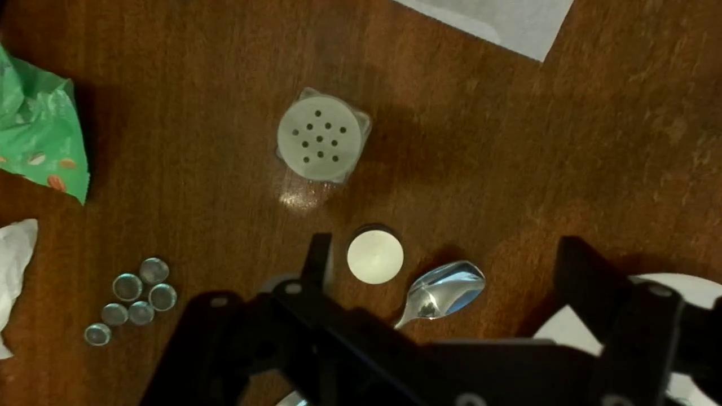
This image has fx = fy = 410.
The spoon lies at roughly 0.30 m from the camera.
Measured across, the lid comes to 0.04 m.
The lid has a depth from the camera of 0.30 m.
